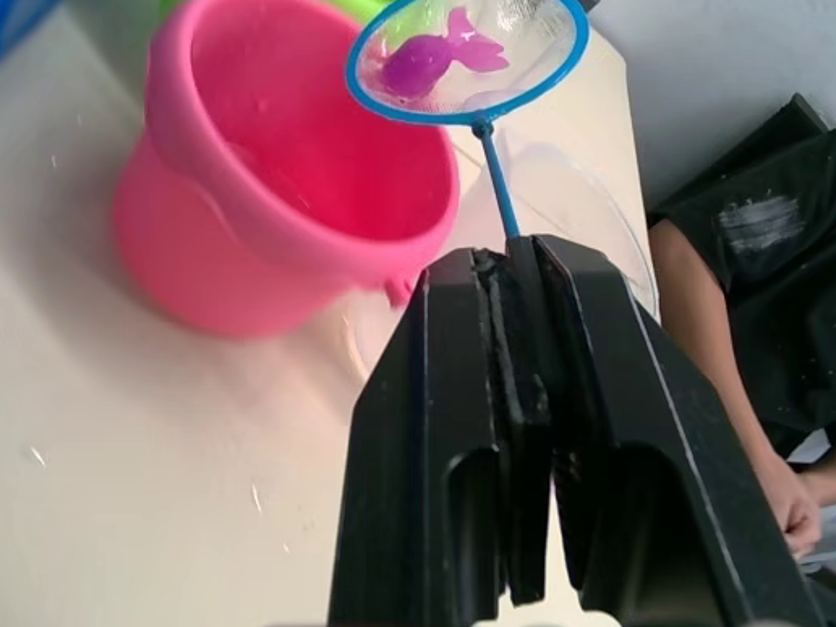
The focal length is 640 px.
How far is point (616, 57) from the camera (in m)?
0.818
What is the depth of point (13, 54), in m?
0.239
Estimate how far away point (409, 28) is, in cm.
20.5
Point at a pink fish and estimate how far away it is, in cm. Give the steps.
Pixel: (425, 57)
Edges: (381, 71), (485, 36)
Span in the image = sqrt((485 - 381)^2 + (71 - 36)^2) = 110 px
True span ≈ 3.5 cm
Depth = focal length * true span / span in the image = 640 * 3.5 / 110 = 20.4 cm
